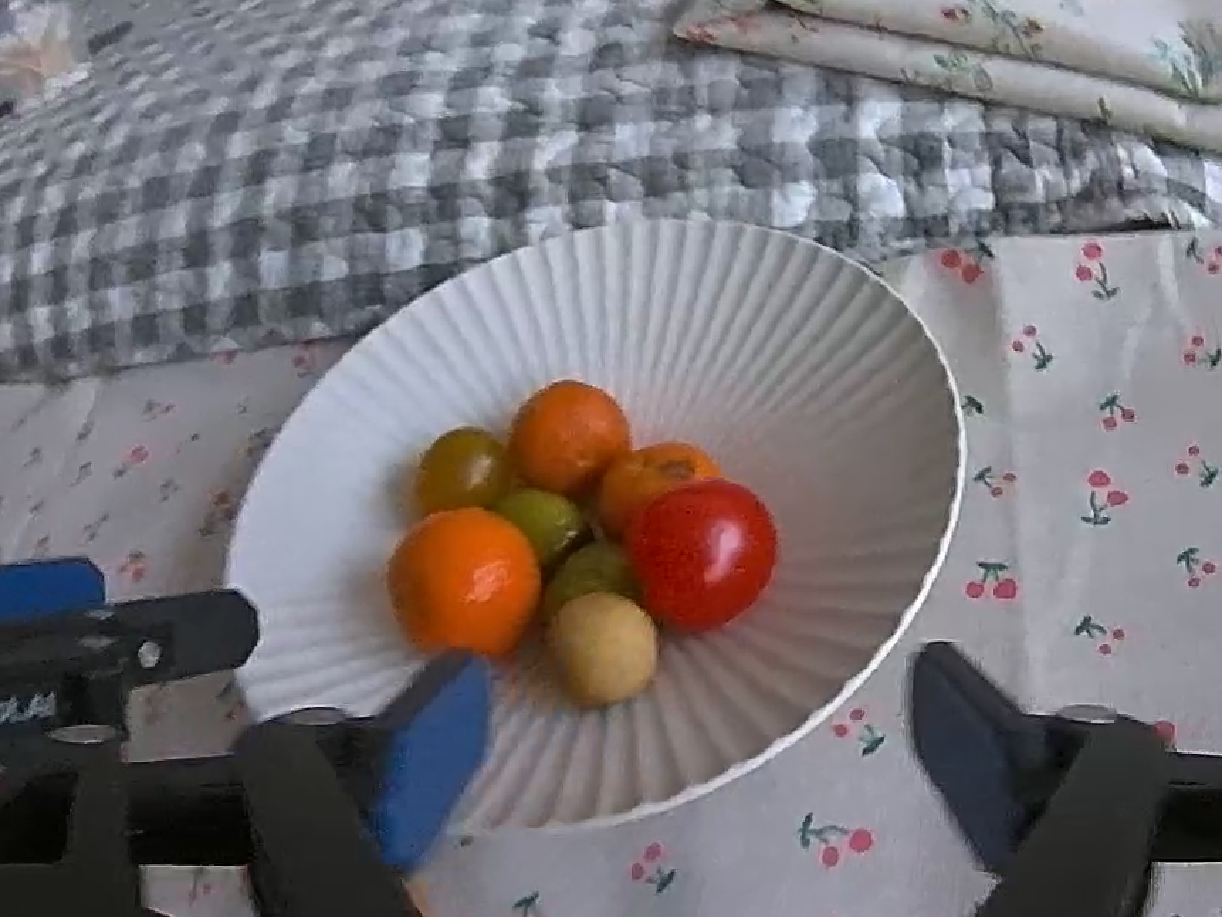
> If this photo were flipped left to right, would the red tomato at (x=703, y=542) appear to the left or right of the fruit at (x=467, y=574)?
Left
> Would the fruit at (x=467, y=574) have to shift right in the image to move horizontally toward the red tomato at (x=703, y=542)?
Yes
